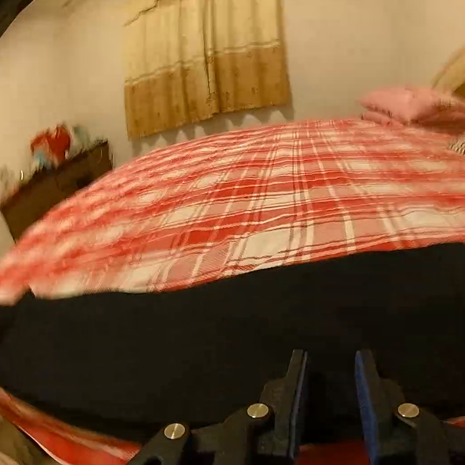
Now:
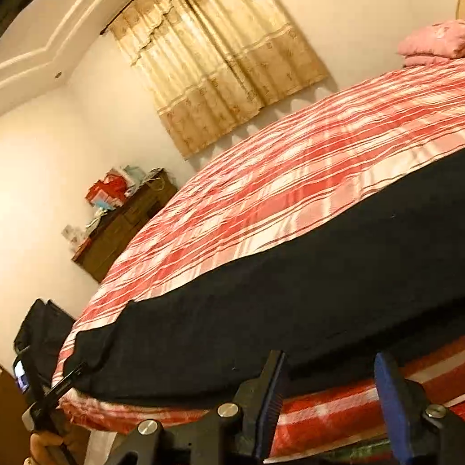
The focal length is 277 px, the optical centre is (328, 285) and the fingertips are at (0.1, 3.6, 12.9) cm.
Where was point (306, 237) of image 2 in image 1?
[167, 296]
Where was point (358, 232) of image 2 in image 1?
[199, 318]
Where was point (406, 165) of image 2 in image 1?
[277, 248]
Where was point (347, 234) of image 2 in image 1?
[192, 314]
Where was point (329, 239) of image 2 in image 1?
[180, 310]
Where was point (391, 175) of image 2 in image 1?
[259, 254]
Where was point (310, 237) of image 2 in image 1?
[170, 299]
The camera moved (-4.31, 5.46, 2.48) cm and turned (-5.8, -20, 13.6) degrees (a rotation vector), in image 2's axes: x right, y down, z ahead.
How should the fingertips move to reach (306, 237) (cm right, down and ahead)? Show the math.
In image 1: (167, 296)
Lens distortion: too large to triangulate
Depth by eye ≈ 25.9 cm
Right of the camera = (x - centre x) · depth / focal length = (306 - 328) · 25.9 / 277 = -2.1 cm
Down from the camera = (y - centre y) · depth / focal length = (237 - 285) · 25.9 / 277 = -4.5 cm
Offset = (right, down, depth) - fingertips = (-2.1, -4.5, 25.9) - (0.1, 3.6, 12.9) = (-2.2, -8.1, 13.0) cm
Would the fingertips close on that exact spot? no
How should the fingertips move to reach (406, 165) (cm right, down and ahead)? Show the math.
In image 1: (277, 248)
Lens distortion: too large to triangulate
Depth by eye ≈ 27.0 cm
Right of the camera ≈ 8.4 cm
Down from the camera ≈ -12.8 cm
Offset = (right, down, depth) - fingertips = (8.4, -12.8, 27.0) - (0.1, 3.6, 12.9) = (8.3, -16.4, 14.1) cm
Would the fingertips close on that exact spot? no
